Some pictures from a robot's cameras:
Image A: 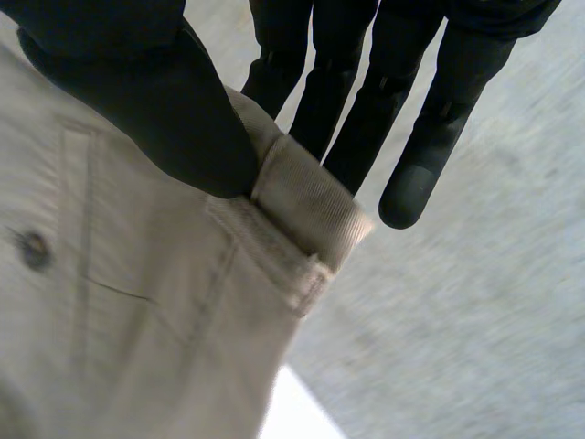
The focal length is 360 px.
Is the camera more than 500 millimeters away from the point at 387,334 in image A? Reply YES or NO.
YES
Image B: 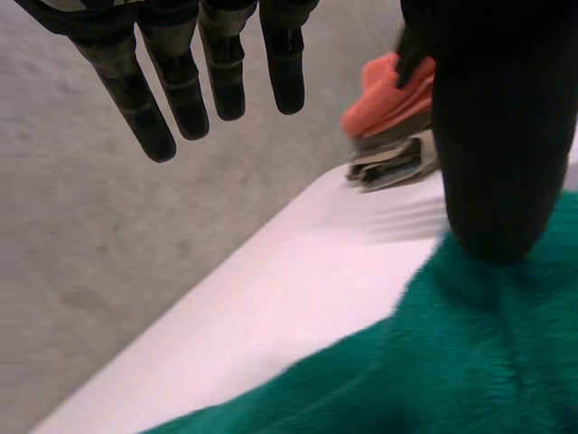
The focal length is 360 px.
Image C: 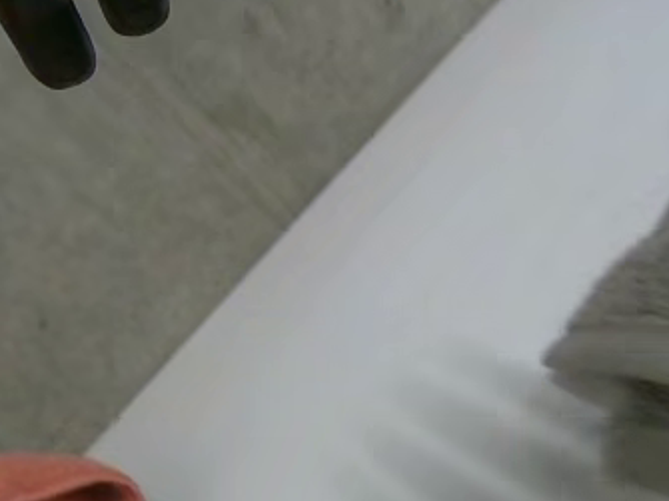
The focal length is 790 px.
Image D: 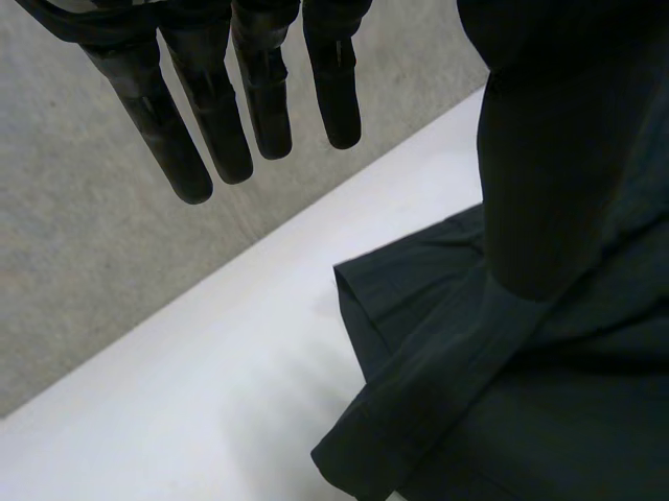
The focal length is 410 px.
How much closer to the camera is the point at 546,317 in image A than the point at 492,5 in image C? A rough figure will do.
174 millimeters
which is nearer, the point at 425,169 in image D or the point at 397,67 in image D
the point at 425,169 in image D
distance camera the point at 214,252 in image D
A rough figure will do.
678 millimeters
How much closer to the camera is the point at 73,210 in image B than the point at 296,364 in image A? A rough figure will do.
162 millimeters
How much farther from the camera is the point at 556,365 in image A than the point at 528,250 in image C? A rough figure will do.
227 millimeters
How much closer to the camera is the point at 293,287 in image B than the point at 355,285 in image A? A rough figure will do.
267 millimeters
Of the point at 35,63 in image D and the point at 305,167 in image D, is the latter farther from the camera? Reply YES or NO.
YES
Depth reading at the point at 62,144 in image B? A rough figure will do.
563 millimeters
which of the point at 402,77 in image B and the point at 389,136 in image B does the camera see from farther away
the point at 389,136 in image B
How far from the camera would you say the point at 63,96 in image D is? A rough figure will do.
543 millimeters
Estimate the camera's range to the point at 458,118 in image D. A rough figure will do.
789 millimeters
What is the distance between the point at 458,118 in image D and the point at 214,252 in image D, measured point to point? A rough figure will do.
519 millimeters
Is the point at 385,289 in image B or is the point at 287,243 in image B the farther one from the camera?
the point at 287,243 in image B
